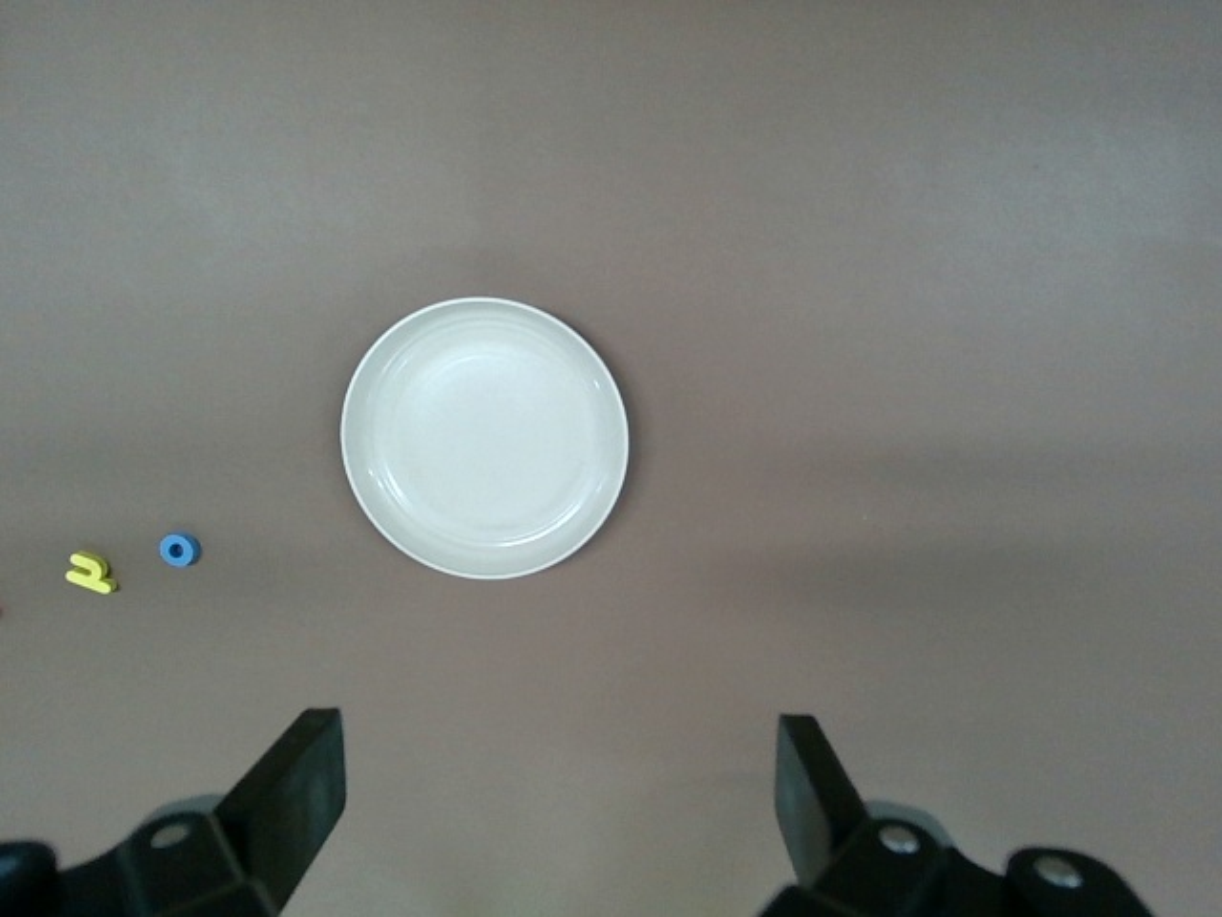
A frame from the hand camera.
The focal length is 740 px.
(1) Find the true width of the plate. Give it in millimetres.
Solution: 198mm
